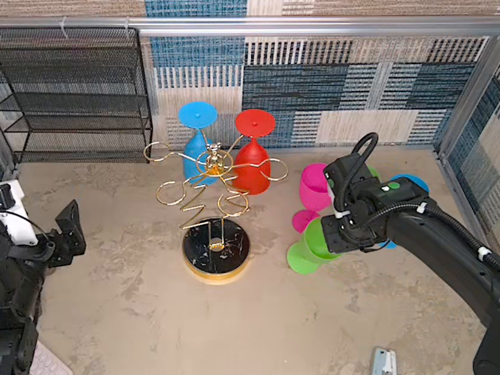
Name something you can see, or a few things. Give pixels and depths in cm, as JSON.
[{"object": "silver stapler", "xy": [384, 365], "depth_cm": 84.6}]
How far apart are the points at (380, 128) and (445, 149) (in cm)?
19.4
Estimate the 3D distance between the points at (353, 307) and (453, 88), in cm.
61.0
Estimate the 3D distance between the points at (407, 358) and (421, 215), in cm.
42.8
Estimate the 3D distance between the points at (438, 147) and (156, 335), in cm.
91.1
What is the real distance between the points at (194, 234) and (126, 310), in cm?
22.5
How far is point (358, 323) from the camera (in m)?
0.930
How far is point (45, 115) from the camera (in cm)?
117.0
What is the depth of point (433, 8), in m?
0.961
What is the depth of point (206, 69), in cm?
107.7
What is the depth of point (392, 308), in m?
0.950
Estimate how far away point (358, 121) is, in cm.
120.9
